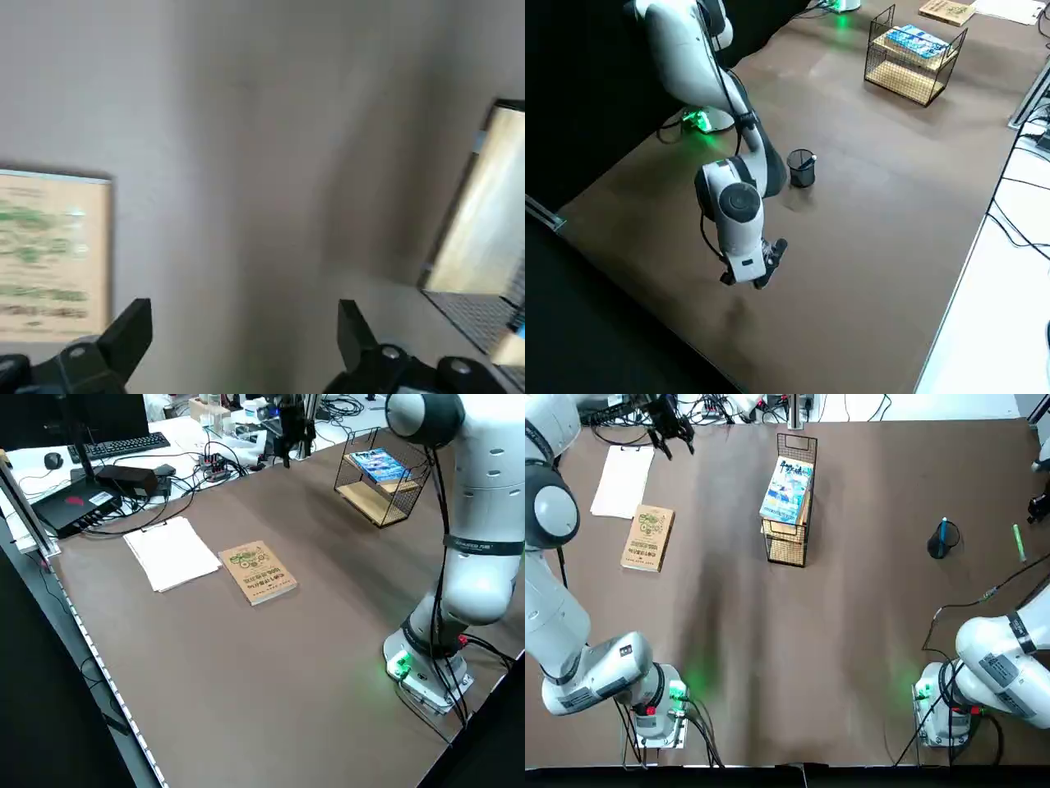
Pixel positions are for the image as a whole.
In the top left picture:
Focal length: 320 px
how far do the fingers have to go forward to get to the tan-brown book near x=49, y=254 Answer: Around 21.6 cm.
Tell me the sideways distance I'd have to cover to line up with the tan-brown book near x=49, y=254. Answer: 25.3 cm left.
